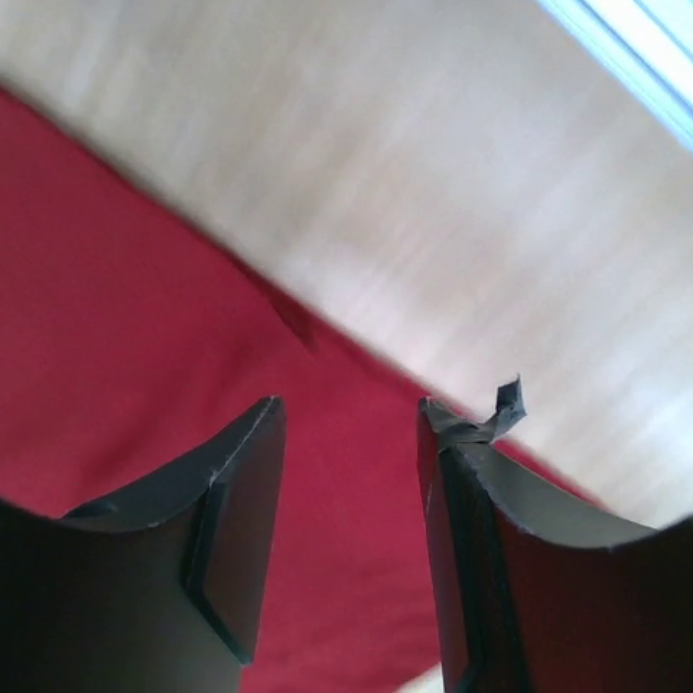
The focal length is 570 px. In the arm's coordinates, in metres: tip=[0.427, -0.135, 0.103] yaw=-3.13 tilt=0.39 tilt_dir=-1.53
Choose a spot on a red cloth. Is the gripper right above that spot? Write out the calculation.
Red cloth: pixel (78, 338)
Where the gripper would land: (354, 289)
Offset right in the image: about -0.116 m
Offset up in the image: about -0.022 m
Image right, in the arm's axes = (cos(yaw), sin(yaw)) = (cos(-3.13), sin(-3.13)) = (-1.000, -0.012)
Image up, in the arm's axes = (-sin(yaw), cos(yaw)) = (0.012, -1.000)
Move = offset right * image right + offset up * image up = -0.116 * (-1.000, -0.012) + (-0.022) * (0.012, -1.000) = (0.116, 0.023) m
Goal = tip + move = (0.427, -0.135) + (0.116, 0.023) = (0.543, -0.112) m
Distance to move = sqrt(0.116^2 + 0.023^2) = 0.118 m
Lined up (within 0.02 m)? 0.118 >= 0.02, so no
